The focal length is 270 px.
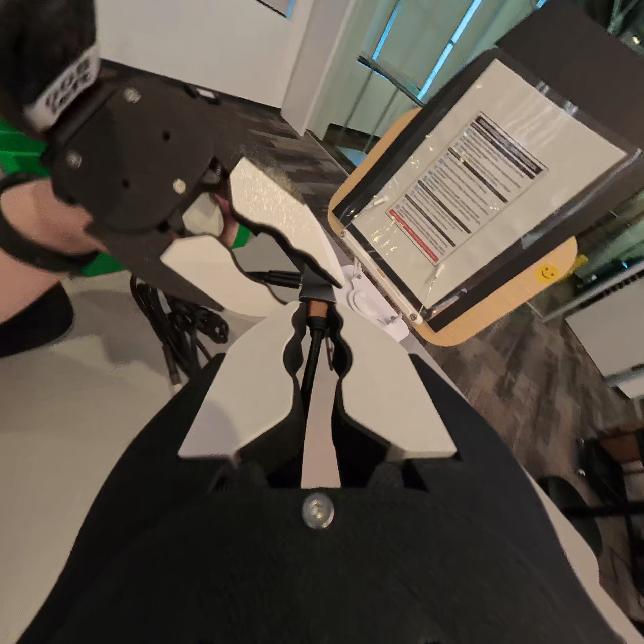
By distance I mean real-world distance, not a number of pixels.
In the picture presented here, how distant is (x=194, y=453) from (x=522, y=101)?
526 mm

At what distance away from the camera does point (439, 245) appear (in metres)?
0.43

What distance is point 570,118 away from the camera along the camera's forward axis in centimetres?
33.5

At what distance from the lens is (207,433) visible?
68 mm

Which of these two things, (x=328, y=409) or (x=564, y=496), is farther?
(x=564, y=496)

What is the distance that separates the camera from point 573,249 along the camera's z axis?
35.6cm

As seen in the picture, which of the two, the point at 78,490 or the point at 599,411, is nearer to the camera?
the point at 78,490

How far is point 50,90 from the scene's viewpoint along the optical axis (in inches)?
3.59

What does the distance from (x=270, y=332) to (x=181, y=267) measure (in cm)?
7.2

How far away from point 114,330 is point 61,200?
28.0 centimetres

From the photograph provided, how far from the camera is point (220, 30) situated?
227.9 cm

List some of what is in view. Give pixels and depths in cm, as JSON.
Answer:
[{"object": "white table", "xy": [87, 400], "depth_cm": 30.0}, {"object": "hub", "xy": [315, 289], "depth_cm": 15.7}, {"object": "printed sheet", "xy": [470, 195], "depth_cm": 39.8}, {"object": "green bin", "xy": [20, 150], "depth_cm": 37.8}, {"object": "white fitting", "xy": [369, 303], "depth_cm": 62.5}]

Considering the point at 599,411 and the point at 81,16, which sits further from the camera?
the point at 599,411

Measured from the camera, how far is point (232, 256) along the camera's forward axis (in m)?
0.15

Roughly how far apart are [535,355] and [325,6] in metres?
3.82

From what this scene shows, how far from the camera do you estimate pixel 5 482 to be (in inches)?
9.54

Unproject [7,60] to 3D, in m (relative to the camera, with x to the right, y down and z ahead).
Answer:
(-0.077, -0.064, 0.066)

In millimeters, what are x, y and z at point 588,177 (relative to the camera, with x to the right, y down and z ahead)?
(328, -178, 333)
